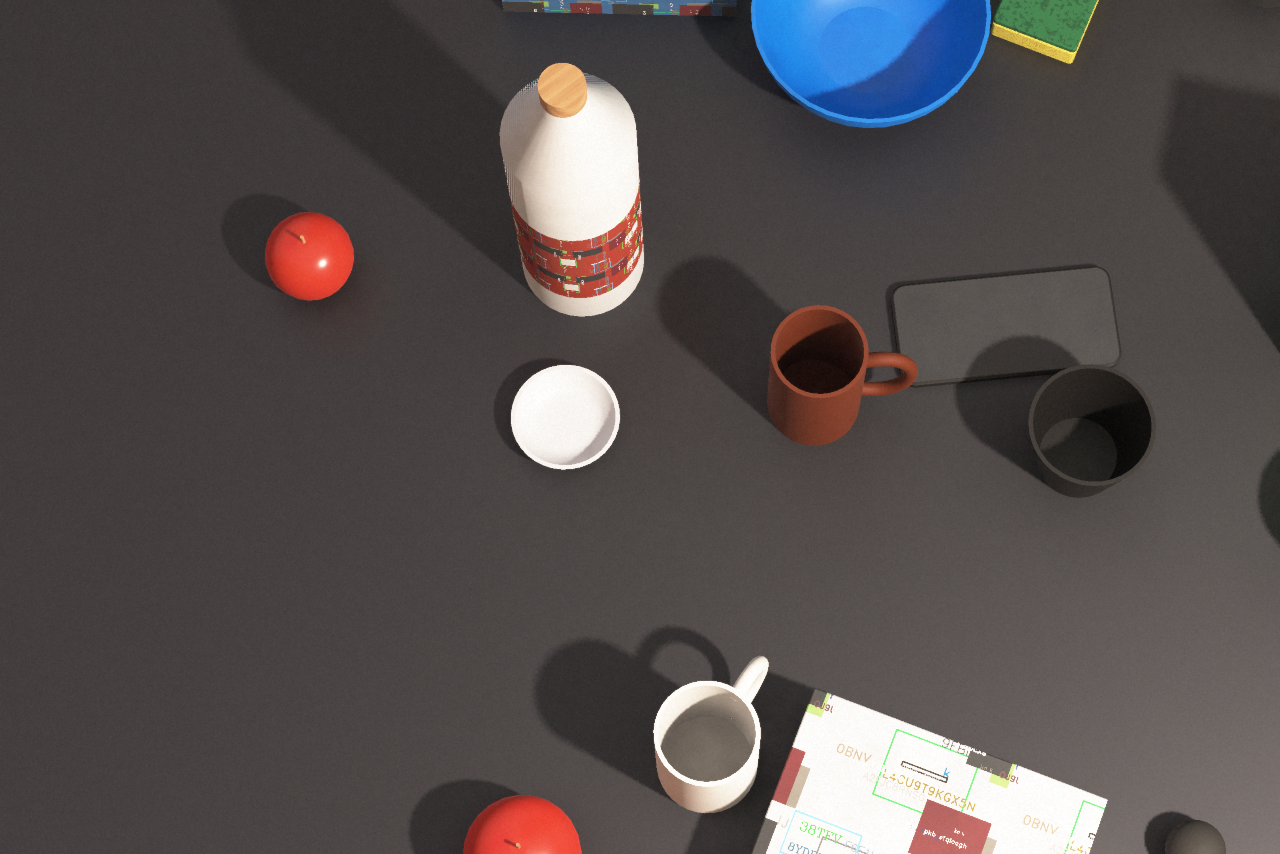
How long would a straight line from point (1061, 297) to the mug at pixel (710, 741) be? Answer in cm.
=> 41 cm.
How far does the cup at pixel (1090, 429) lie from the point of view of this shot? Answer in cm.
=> 197 cm.
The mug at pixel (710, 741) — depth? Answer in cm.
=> 191 cm.
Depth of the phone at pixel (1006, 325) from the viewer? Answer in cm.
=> 199 cm.
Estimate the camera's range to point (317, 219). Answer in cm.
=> 197 cm.
